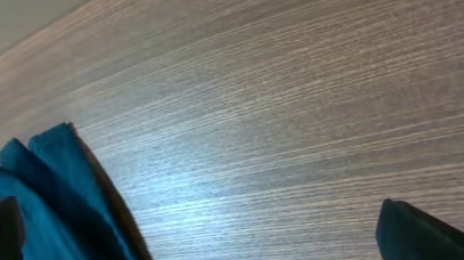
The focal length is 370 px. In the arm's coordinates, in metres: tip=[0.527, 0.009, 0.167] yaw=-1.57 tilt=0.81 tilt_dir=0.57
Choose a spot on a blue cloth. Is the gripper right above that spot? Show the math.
Blue cloth: pixel (79, 253)
Going straight down, the gripper lands at: (339, 186)
Error right in the picture ≈ -0.211 m
Error up in the picture ≈ -0.060 m
Picture right, in the arm's axes = (cos(yaw), sin(yaw)) = (cos(-1.57), sin(-1.57)) = (0.001, -1.000)
Picture up, in the arm's axes = (-sin(yaw), cos(yaw)) = (1.000, 0.001)
Move = error right × picture right + error up × picture up = -0.211 × (0.001, -1.000) + (-0.060) × (1.000, 0.001) = (-0.060, 0.211) m
New position = tip + move = (0.527, 0.009) + (-0.060, 0.211) = (0.467, 0.220) m
Distance to move = √((-0.060)² + 0.211²) = 0.219 m
Lined up (within 0.02 m)? 0.219 ≥ 0.02, so no
